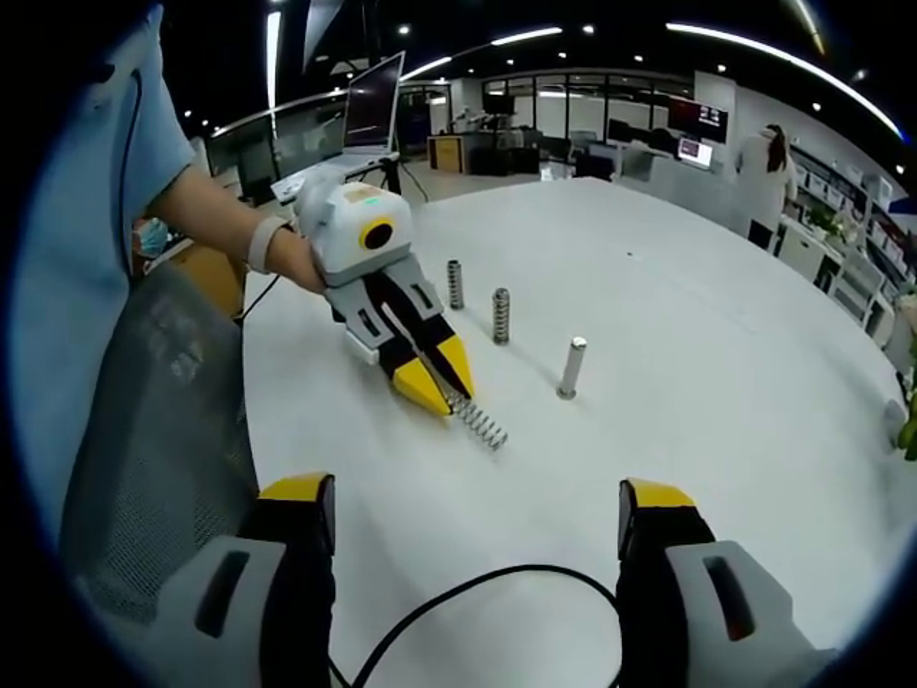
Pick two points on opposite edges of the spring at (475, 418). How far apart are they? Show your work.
True size ≈ 5.4 cm
Opposite edges: (448, 394), (502, 443)
Apparent size = √((502 - 448)² + (443 - 394)²) = 73 px
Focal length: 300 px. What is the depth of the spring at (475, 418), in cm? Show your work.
Depth = focal length × true size / apparent size = 300 × 5.4 / 73 = 22.2 cm
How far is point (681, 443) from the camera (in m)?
0.201
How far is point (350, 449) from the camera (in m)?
0.219
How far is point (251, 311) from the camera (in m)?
0.388
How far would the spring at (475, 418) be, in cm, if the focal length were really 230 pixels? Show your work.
Depth = focal length × true size / apparent size = 230 × 5.4 / 73 = 17.0 cm
